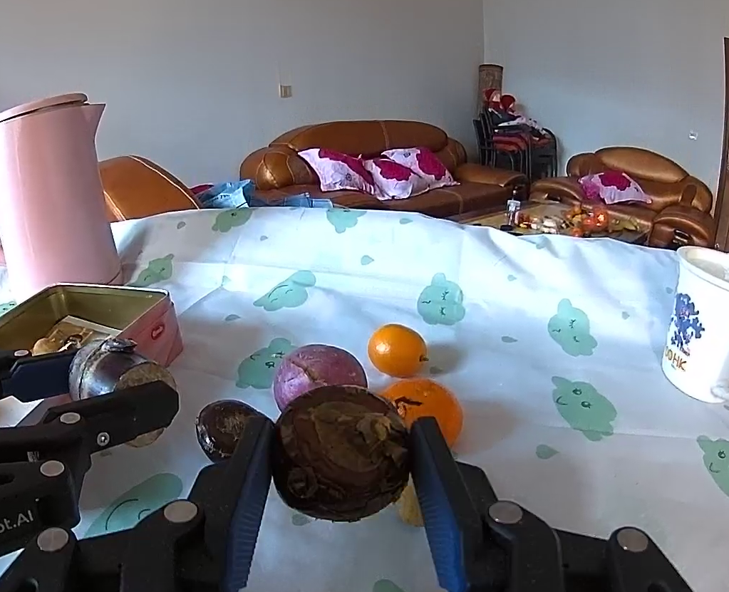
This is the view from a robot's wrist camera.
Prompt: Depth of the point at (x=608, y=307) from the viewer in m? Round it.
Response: 0.4 meters.

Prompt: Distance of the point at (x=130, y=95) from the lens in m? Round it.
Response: 2.1 meters.

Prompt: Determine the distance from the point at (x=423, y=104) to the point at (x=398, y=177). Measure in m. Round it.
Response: 1.4 meters.

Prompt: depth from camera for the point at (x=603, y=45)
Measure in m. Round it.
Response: 3.2 meters.

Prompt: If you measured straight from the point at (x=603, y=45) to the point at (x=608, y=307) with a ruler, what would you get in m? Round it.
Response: 4.3 meters.

